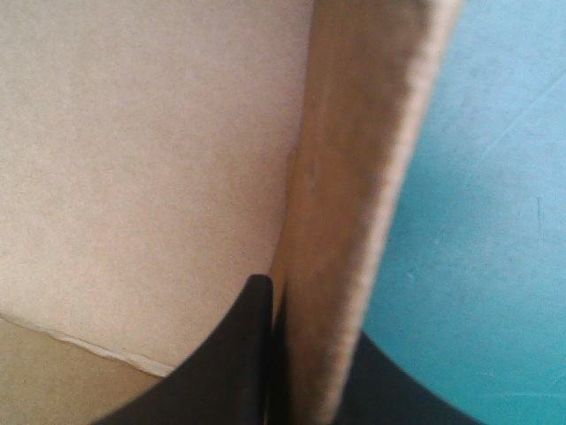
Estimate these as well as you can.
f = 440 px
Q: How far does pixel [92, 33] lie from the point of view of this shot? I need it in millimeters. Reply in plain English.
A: Looking through the camera, pixel [92, 33] is about 162 mm away.
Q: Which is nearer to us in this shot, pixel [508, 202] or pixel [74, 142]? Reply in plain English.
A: In the comparison between pixel [508, 202] and pixel [74, 142], the closer to the camera is pixel [508, 202].
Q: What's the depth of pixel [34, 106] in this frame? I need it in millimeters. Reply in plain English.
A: The camera sees pixel [34, 106] at a depth of 175 mm.
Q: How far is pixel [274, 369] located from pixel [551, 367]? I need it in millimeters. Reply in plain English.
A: Taking depth into account, pixel [274, 369] and pixel [551, 367] are 118 mm apart.
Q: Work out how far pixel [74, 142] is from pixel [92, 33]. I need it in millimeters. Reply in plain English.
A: The Euclidean distance from pixel [74, 142] to pixel [92, 33] measures 43 mm.
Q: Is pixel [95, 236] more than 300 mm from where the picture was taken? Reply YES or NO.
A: NO.
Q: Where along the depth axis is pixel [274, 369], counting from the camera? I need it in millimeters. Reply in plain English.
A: The z-distance from the camera to pixel [274, 369] is 107 mm.
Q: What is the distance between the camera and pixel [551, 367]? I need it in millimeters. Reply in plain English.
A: From the look of it, pixel [551, 367] is 163 mm from the camera.
